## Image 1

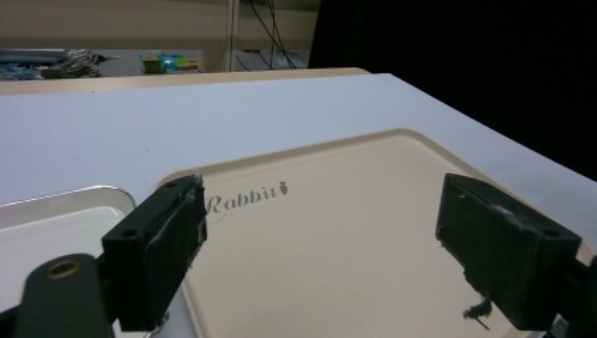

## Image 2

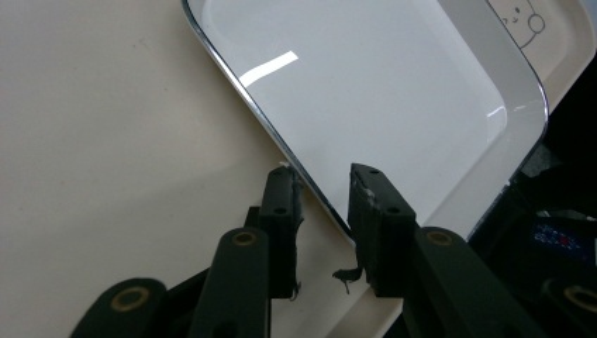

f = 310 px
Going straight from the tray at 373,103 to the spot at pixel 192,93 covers 8 centimeters.
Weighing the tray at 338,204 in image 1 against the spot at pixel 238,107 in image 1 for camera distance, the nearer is the tray at 338,204 in image 1.
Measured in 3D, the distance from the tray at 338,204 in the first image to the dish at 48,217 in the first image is 25 centimeters.
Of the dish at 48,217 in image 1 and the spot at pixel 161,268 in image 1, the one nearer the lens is the spot at pixel 161,268 in image 1.
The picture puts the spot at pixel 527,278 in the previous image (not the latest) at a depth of 7 centimeters.
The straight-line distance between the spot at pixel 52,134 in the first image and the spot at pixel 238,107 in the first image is 22 centimeters.
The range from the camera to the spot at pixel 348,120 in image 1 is 48 centimeters.
